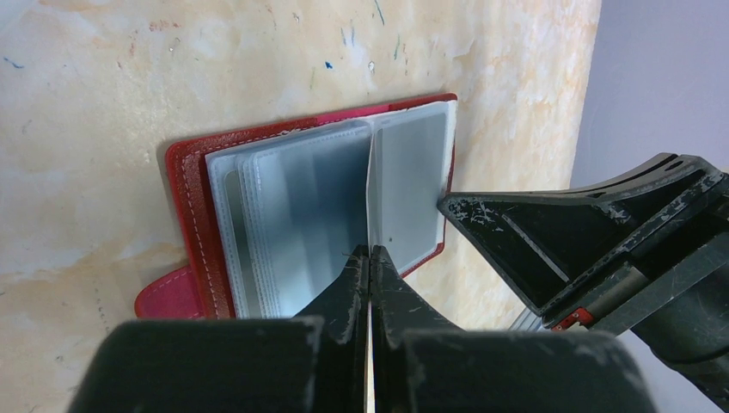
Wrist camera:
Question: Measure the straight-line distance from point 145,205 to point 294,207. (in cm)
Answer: 5.2 centimeters

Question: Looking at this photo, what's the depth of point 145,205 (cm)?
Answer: 11.2 centimeters

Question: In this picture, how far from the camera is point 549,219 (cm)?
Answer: 19.3 centimeters

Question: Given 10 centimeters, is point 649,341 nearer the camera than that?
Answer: No

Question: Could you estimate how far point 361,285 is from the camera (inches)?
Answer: 4.0 inches

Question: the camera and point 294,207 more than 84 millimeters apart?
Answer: Yes

